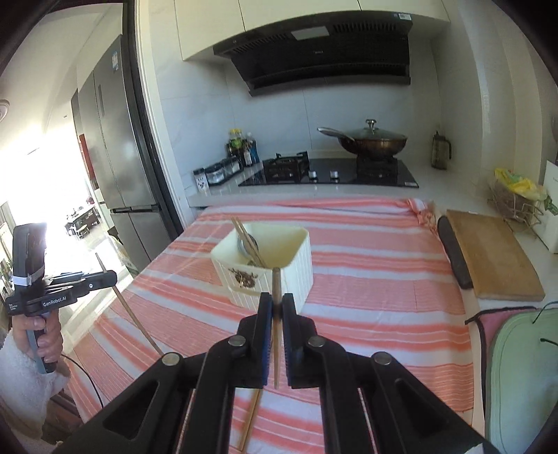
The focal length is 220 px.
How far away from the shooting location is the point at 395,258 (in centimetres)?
45.1

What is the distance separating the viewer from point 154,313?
0.440m

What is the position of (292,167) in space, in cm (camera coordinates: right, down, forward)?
(7.9, -34.6, 95.6)

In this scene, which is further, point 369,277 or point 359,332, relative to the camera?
point 369,277

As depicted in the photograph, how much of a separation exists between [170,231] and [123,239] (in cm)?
86.2

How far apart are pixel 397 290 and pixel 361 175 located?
0.580 meters

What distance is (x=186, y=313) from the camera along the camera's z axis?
1.407ft

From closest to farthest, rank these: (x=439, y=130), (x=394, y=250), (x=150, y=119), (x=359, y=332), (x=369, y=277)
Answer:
(x=359, y=332) → (x=369, y=277) → (x=394, y=250) → (x=150, y=119) → (x=439, y=130)

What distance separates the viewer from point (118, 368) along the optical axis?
30.2 centimetres

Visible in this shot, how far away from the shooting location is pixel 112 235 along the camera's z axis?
64.67 inches

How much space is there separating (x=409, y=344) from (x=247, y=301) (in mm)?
309

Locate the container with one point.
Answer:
(264,265)

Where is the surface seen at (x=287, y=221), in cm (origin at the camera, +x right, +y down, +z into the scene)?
(4.0, -6.2, 68.3)

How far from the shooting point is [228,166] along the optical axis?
3.560ft

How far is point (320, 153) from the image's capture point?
1.169 metres

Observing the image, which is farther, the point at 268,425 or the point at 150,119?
the point at 150,119

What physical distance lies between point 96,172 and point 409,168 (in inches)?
80.26

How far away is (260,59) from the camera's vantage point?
31.38 inches
